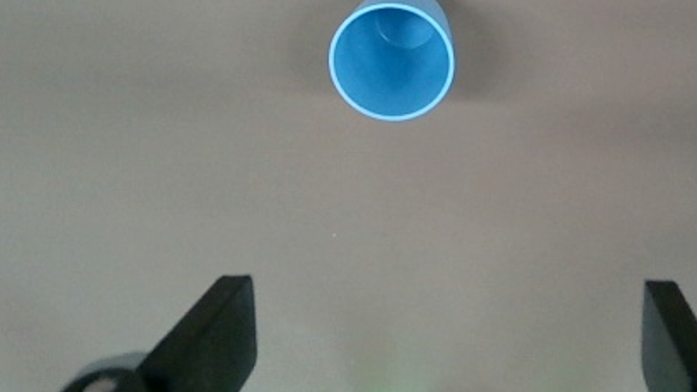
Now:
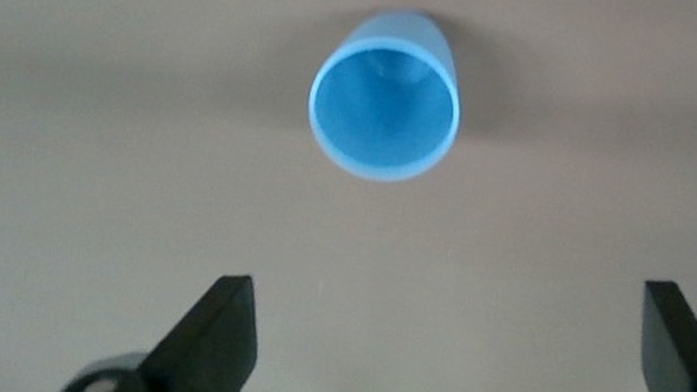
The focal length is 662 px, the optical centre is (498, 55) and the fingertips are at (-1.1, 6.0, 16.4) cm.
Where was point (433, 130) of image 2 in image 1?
[432, 84]
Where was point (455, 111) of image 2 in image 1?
[450, 64]
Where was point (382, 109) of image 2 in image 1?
[388, 68]
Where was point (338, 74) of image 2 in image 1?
[352, 31]
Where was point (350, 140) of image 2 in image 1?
[361, 89]
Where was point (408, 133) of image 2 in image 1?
[410, 88]
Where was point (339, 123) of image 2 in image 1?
[353, 74]
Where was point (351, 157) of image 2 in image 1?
[363, 102]
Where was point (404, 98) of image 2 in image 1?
[407, 59]
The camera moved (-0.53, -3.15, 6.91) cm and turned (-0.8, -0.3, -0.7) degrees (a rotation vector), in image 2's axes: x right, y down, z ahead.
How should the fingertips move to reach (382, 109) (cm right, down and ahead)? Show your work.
Same point in image 1: (388, 68)
Lens distortion: small
Without the rotation = (388, 68) rotated by (0.8, 0.3, 0.7) degrees = (391, 57)
Shift in y = 57 - 109 = -52 px
Pixels from centre = 57 - 55 = 2 px
Depth = (focal length · move down - pixels from centre · move ahead) / shift = (662 · (-3.15) - 2 · 6.91) / (-52) = (-2085.3 - 13.82) / (-52) = -2099.12 / (-52) = 40.4 cm
Right of the camera = (x - centre x) · depth / focal length = (382 - 498) · 40.4 / 662 = -7.1 cm
Down from the camera = (y - centre y) · depth / focal length = (109 - 55) · 40.4 / 662 = 3.3 cm
Offset = (right, down, depth) - fingertips = (-7.1, 3.3, 40.4) - (-1.1, 6.0, 16.4) = (-6.0, -2.7, 24.0) cm
If I closed now, would that point be between the fingertips? no
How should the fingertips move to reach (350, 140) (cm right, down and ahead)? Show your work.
Same point in image 1: (361, 89)
Lens distortion: small
Without the rotation = (361, 89) rotated by (0.8, 0.3, 0.7) degrees = (364, 78)
Shift in y = 78 - 140 = -62 px
Pixels from centre = 78 - 55 = 23 px
Depth = (focal length · move down - pixels from centre · move ahead) / shift = (662 · (-3.15) - 23 · 6.91) / (-62) = (-2085.3 - 158.93) / (-62) = -2244.23 / (-62) = 36.2 cm
Right of the camera = (x - centre x) · depth / focal length = (350 - 498) · 36.2 / 662 = -8.1 cm
Down from the camera = (y - centre y) · depth / focal length = (140 - 55) · 36.2 / 662 = 4.6 cm
Offset = (right, down, depth) - fingertips = (-8.1, 4.6, 36.2) - (-1.1, 6.0, 16.4) = (-7.0, -1.4, 19.8) cm
If I closed now, would that point be between the fingertips? no
